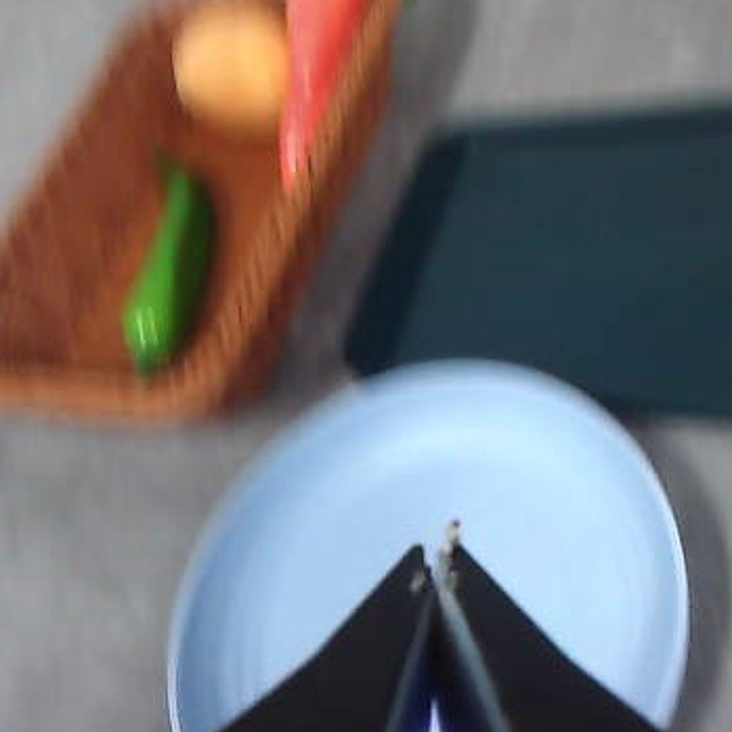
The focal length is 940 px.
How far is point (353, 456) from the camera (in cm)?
40.0
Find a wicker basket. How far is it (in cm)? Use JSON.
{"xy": [30, 336], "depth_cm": 48.1}
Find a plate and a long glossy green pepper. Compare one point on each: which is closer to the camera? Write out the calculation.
Plate: pixel (496, 447), depth ≈ 38.2 cm
Long glossy green pepper: pixel (164, 294), depth ≈ 45.6 cm
Comparison: 38.2 < 45.6
Closer to the camera: plate
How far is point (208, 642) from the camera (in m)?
0.377
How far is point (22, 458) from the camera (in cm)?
50.1
